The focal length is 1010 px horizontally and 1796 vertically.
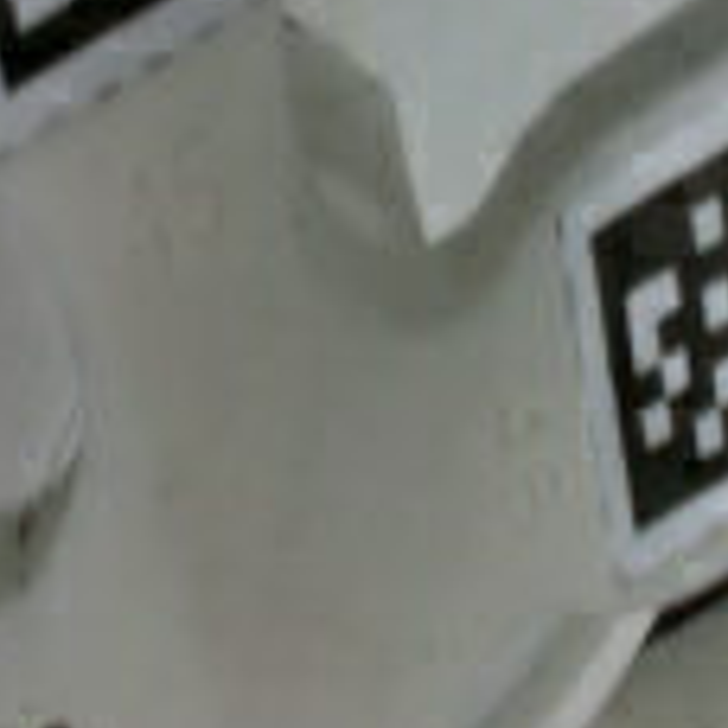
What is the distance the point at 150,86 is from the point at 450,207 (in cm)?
12.4

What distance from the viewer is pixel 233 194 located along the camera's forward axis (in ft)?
0.288

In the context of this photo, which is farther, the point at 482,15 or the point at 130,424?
the point at 482,15

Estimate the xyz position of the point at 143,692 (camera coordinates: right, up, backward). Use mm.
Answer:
(-21, -18, -99)

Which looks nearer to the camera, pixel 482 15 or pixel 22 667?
pixel 22 667

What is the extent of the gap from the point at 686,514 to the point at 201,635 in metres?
0.047

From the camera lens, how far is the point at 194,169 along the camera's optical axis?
0.286 feet

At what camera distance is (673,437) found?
0.313 ft

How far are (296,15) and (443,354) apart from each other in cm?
10.1

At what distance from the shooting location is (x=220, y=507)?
0.312 ft

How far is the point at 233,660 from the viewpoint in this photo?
99 mm

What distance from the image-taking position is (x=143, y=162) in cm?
8.7

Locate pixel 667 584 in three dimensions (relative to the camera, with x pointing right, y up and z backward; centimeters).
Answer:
(3.0, -1.2, -9.9)

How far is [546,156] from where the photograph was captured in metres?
0.092

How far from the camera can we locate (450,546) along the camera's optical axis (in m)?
0.097

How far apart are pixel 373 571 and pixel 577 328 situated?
0.024 metres

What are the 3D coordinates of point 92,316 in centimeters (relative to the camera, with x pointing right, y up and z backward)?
(-2.4, 0.2, -9.0)

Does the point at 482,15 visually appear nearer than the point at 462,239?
No

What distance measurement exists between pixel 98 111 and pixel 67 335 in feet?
0.041

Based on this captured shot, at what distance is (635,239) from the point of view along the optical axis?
0.090m
